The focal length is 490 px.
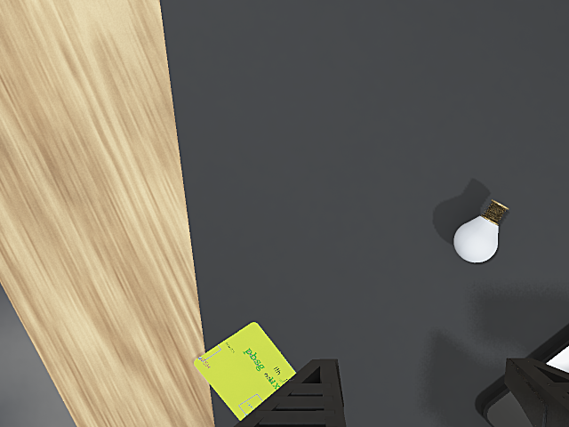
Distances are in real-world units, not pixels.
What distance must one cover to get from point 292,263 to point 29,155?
180 mm

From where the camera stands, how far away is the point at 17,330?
1.08 metres

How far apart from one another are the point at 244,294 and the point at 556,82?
0.23m

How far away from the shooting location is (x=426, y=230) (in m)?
0.31

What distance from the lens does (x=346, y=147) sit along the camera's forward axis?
302 mm

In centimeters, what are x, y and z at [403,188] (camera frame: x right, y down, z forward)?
(7.4, -1.6, 30.6)

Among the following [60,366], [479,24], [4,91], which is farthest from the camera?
[60,366]

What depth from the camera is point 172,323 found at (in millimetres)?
335

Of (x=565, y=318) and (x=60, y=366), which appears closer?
(x=565, y=318)

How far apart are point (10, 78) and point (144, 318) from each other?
0.17m

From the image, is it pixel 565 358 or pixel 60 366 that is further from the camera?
pixel 60 366

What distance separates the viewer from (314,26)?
11.32 inches

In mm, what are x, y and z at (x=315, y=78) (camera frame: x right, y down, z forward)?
(18, -80, 294)

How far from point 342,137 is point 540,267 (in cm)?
15.1

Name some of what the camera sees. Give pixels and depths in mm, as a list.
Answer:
- bulb (479, 235): 287 mm
- card (244, 369): 338 mm

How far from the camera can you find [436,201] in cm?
30.7

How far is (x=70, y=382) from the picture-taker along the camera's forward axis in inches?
13.76

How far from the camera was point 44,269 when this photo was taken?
1.087ft
